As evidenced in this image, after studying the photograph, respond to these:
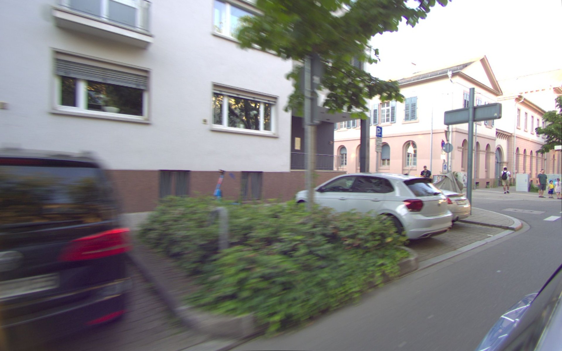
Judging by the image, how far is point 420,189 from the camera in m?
5.78

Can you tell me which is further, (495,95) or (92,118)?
(495,95)

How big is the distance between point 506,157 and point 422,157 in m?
13.7

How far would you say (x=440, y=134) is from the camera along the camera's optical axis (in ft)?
74.4

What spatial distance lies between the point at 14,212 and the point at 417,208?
18.9 feet

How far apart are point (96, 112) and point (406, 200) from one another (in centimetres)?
792

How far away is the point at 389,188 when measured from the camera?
19.8 ft

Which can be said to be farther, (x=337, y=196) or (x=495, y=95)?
(x=495, y=95)

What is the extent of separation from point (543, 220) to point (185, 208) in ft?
34.9

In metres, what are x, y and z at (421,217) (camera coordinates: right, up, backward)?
(2.73, -0.83, -5.49)

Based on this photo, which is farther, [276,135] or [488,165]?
[488,165]

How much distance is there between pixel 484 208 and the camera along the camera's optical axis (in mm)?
11123

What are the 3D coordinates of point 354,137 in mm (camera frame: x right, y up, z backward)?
(7752, 3329, -29186)

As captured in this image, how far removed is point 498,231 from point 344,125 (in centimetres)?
2401

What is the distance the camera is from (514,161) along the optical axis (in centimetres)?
3085

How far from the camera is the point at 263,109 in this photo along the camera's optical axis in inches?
437

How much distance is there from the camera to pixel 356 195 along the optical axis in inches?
255

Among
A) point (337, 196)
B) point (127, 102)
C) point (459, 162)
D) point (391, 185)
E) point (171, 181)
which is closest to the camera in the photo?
point (391, 185)

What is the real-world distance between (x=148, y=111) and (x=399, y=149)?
22268 mm

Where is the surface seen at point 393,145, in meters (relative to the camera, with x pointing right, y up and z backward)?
(10.34, 2.31, -25.87)

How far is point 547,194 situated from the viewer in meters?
19.2

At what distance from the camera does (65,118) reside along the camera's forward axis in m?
7.23

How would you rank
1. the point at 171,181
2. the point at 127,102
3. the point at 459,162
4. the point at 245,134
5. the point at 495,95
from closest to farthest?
the point at 171,181 → the point at 245,134 → the point at 127,102 → the point at 459,162 → the point at 495,95
